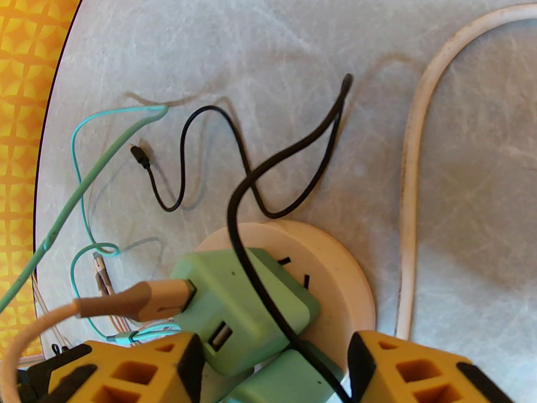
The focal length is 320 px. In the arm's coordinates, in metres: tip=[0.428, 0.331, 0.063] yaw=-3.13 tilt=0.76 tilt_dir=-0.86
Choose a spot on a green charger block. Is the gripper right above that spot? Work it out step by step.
Green charger block: at (241, 297)
Where the gripper would land: (288, 329)
Gap right in the picture ≈ -0.016 m
Gap up in the picture ≈ 0.009 m
Picture right, in the arm's axes = (cos(yaw), sin(yaw)) = (cos(-3.13), sin(-3.13)) = (-1.000, -0.012)
Picture up, in the arm's axes = (-sin(yaw), cos(yaw)) = (0.012, -1.000)
Move = gap right * picture right + gap up * picture up = -0.016 * (-1.000, -0.012) + 0.009 * (0.012, -1.000) = (0.016, -0.009) m
Goal = tip + move = (0.428, 0.331) + (0.016, -0.009) = (0.444, 0.322) m
Length of the move = sqrt(0.016^2 + (-0.009)^2) = 0.018 m
Lined up (within 0.02 m)? 0.018 < 0.02, so yes
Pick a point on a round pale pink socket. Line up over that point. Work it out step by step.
Round pale pink socket: at (341, 279)
Where the gripper would land: (288, 329)
Gap right in the picture ≈ 0.007 m
Gap up in the picture ≈ 0.011 m
Picture right, in the arm's axes = (cos(yaw), sin(yaw)) = (cos(-3.13), sin(-3.13)) = (-1.000, -0.012)
Picture up, in the arm's axes = (-sin(yaw), cos(yaw)) = (0.012, -1.000)
Move = gap right * picture right + gap up * picture up = 0.007 * (-1.000, -0.012) + 0.011 * (0.012, -1.000) = (-0.007, -0.011) m
Goal = tip + move = (0.428, 0.331) + (-0.007, -0.011) = (0.421, 0.320) m
Length of the move = sqrt((-0.007)^2 + (-0.011)^2) = 0.013 m
Already lined up (within 0.02 m)? 0.013 < 0.02, so yes
